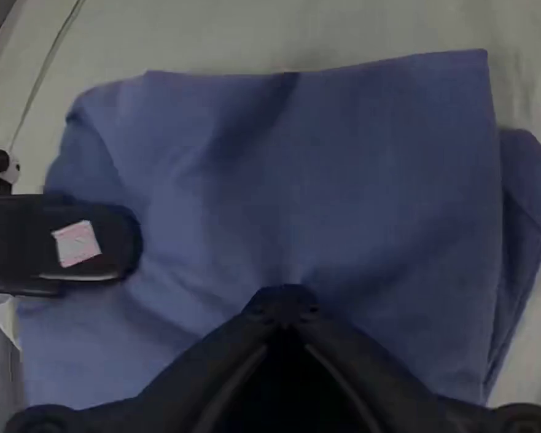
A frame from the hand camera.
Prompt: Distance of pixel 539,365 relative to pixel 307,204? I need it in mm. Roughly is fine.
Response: 109 millimetres

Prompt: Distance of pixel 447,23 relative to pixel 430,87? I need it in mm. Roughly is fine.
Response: 33 millimetres

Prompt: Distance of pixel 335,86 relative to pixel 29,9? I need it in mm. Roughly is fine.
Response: 642 millimetres

